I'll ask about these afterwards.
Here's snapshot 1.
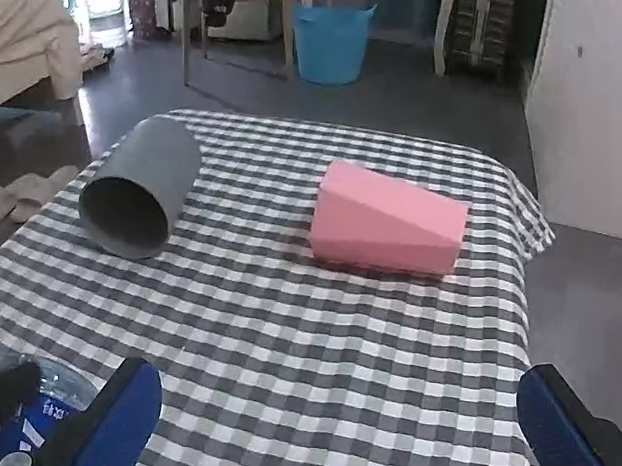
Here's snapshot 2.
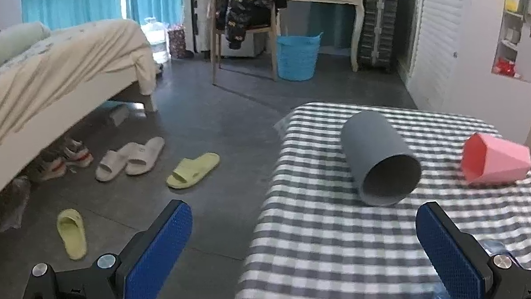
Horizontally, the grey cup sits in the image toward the right.
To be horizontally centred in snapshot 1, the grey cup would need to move right.
